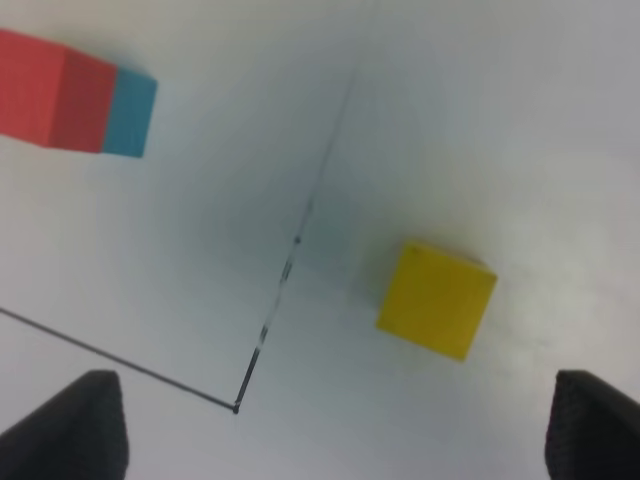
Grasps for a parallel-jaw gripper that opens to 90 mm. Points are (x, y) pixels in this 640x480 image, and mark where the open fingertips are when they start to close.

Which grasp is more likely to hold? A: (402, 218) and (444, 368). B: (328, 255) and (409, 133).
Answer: A

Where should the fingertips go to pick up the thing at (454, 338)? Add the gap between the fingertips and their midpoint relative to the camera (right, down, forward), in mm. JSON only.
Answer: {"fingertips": [[372, 266], [501, 314]], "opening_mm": 64, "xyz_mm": [56, 25, 288]}

